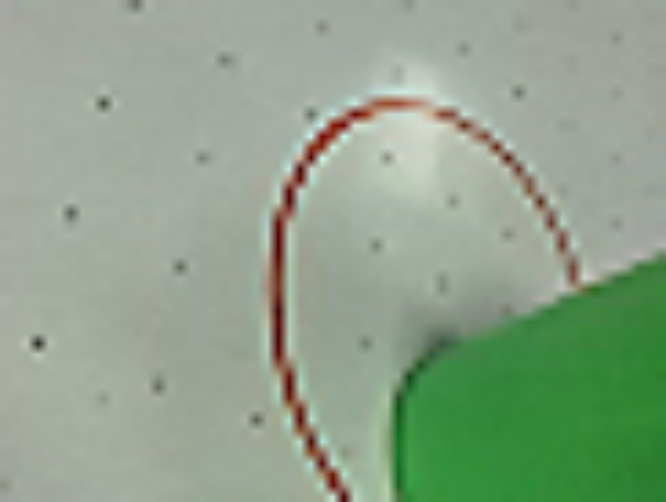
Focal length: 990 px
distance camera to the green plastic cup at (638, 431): 0.175m
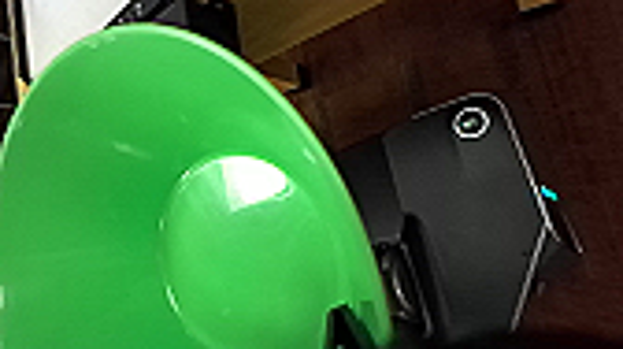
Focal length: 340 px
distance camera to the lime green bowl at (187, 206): 0.194m
